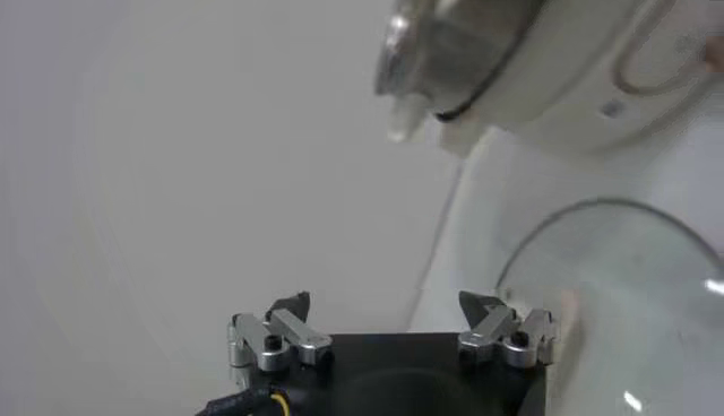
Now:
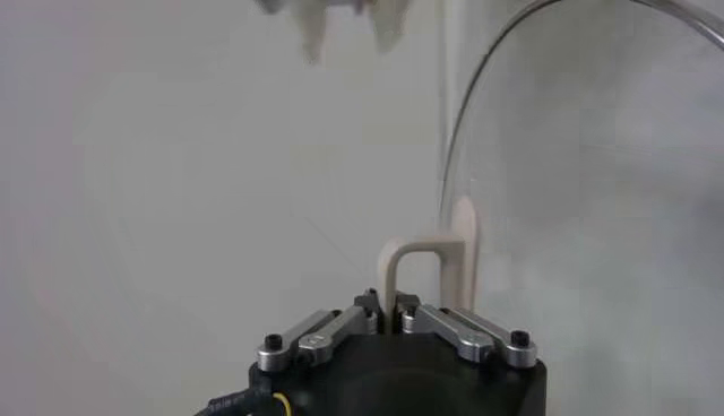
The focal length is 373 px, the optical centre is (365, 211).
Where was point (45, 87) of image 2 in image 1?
[140, 41]
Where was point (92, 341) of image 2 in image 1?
[90, 266]
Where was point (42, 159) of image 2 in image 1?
[111, 98]
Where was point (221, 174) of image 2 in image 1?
[260, 165]
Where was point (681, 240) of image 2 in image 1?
[592, 355]
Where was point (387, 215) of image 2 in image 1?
[382, 246]
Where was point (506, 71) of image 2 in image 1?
[519, 186]
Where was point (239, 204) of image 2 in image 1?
[265, 195]
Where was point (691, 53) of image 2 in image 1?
[632, 252]
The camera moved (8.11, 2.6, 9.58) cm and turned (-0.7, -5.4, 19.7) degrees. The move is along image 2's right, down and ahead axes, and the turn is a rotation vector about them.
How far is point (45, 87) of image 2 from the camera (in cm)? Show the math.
In image 1: (140, 41)
Lens distortion: small
Without the rotation = (140, 41) rotated by (0.7, 5.4, -19.7) degrees = (143, 121)
Parallax in x = 143 - 45 = 98 px
Pixels from centre = 143 - 365 = -222 px
Depth = (focal length * move right - pixels from centre * move ahead) / parallax = (373 * 8.11 - (-222) * 9.58) / 98 = (3025.03 - (-2126.76)) / 98 = 5151.79 / 98 = 52.6 cm
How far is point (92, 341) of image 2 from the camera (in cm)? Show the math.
In image 1: (90, 266)
Lens distortion: small
Without the rotation = (90, 266) rotated by (0.7, 5.4, -19.7) degrees = (172, 337)
Parallax in x = 172 - 92 = 80 px
Pixels from centre = 172 - 365 = -193 px
Depth = (focal length * move right - pixels from centre * move ahead) / parallax = (373 * 8.11 - (-193) * 9.58) / 80 = (3025.03 - (-1848.94)) / 80 = 4873.97 / 80 = 60.9 cm
